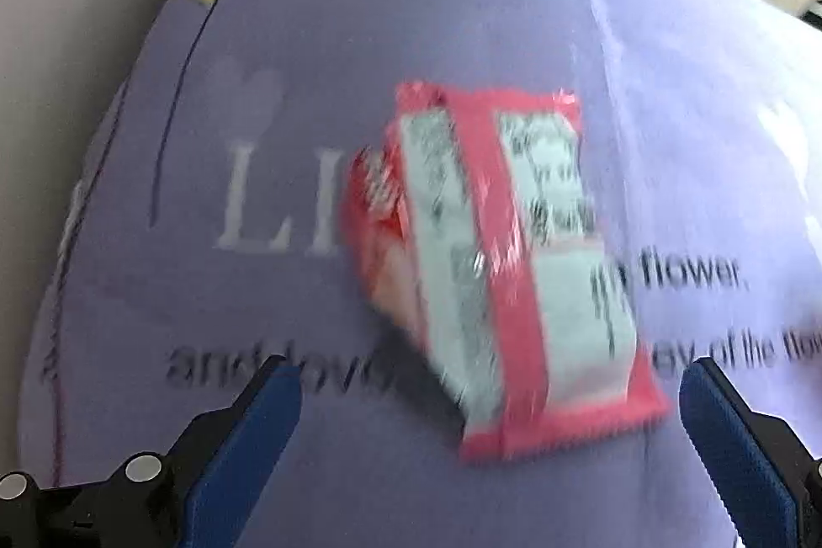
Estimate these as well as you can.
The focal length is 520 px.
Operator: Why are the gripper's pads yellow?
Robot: The gripper's pads are blue, not yellow.
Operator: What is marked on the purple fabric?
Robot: Printed words and pale hearts
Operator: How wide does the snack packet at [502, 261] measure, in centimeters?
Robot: 7.3
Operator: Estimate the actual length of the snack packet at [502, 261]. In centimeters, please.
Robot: 12.1
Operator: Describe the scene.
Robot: A small, shiny pink-and-white packet lies on purple fabric printed with words and pale hearts. Two black gripper fingers with blue pads reach in from the lower left and lower right. The packet sits between and beyond them, not yet held.
